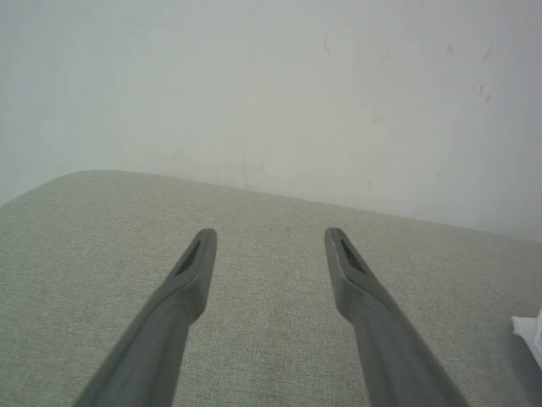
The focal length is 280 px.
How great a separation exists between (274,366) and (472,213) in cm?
59.2

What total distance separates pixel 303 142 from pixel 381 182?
0.610 feet

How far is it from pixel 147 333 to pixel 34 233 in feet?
1.060

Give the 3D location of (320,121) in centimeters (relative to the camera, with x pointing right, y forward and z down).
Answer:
(9.4, 52.8, -15.6)

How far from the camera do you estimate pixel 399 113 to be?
0.502 metres

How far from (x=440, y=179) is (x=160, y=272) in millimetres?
550

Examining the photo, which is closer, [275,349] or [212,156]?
[275,349]

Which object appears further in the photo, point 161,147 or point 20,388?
point 161,147

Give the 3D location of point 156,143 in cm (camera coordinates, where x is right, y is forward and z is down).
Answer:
(-24.3, 59.3, -12.6)

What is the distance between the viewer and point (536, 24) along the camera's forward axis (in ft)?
1.307

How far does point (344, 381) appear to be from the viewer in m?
0.193

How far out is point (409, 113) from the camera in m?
0.499

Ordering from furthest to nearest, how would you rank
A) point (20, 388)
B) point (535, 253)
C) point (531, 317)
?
point (535, 253) > point (531, 317) > point (20, 388)

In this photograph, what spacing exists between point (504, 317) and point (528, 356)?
0.126 ft

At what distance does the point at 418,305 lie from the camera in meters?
0.253

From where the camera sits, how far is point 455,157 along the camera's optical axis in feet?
1.742

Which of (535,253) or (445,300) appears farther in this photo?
(535,253)

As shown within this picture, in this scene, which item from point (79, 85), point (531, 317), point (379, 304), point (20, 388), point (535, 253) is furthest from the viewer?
point (79, 85)

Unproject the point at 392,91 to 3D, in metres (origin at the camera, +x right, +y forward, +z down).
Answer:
(0.217, 0.484, -0.199)

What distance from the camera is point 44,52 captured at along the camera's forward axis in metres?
0.515

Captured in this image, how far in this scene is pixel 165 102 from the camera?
0.545 metres

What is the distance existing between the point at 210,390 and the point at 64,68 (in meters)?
0.627

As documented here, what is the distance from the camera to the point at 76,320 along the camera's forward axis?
21.4 cm
